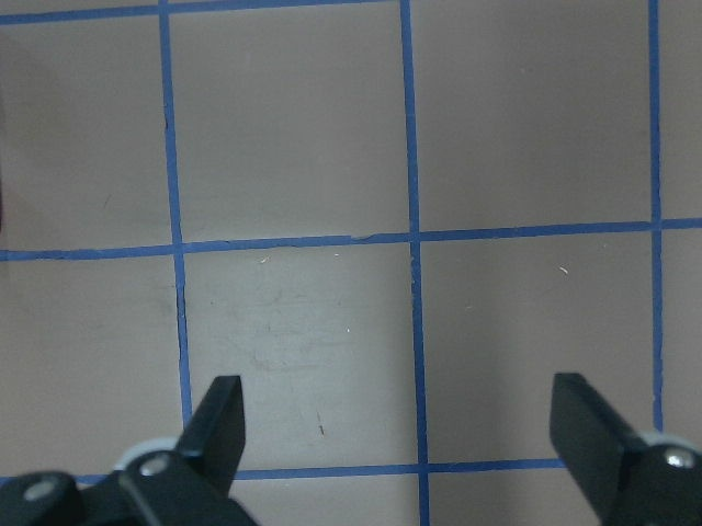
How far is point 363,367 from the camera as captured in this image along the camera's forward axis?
518 mm

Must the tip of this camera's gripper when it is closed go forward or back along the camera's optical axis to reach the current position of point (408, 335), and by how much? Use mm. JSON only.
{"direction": "forward", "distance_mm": 357}

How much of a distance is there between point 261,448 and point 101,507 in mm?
456

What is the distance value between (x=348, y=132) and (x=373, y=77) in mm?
59

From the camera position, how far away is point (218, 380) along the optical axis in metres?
0.140

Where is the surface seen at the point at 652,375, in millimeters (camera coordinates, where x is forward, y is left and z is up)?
(512, -293, -114)

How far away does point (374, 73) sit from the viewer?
504mm

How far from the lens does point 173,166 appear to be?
1.679ft

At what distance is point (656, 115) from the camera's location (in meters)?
0.500

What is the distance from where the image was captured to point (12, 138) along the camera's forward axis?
0.514 meters

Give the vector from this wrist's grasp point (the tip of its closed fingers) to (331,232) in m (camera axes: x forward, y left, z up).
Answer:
(0.353, 0.039, 0.067)

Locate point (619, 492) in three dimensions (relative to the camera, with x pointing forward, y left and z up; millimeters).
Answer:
(82, -42, -37)

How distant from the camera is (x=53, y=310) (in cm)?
52.1

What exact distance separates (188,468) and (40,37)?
0.564 meters

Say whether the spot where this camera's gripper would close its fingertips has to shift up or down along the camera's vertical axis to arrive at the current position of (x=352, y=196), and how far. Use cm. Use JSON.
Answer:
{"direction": "up", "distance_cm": 10.3}

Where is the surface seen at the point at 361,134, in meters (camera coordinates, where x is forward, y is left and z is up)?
(0.507, -0.001, 0.126)

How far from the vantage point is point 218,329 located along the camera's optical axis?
0.519 metres

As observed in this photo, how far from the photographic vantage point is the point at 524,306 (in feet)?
1.680

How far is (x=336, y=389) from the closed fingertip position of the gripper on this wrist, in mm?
374

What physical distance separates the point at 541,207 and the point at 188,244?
0.354 metres

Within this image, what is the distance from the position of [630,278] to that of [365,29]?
1.178ft

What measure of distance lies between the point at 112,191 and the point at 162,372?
0.623ft
